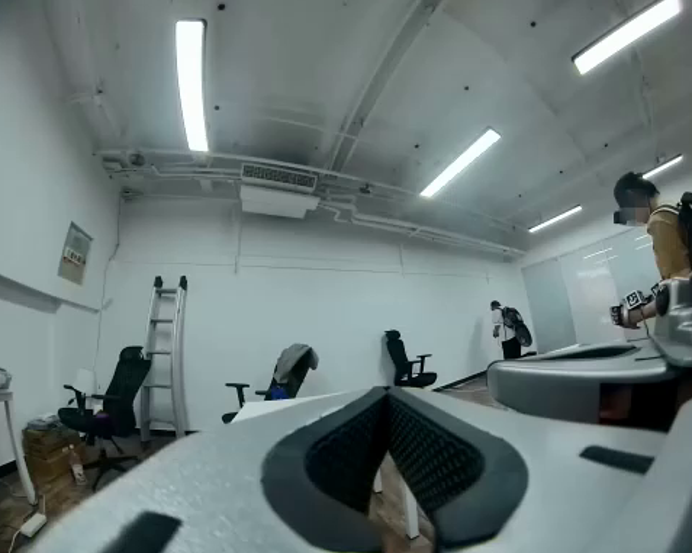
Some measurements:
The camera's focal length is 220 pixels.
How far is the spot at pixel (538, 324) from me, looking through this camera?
4.25m
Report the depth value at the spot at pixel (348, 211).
3.38m
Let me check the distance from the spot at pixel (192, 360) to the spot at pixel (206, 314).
0.60m
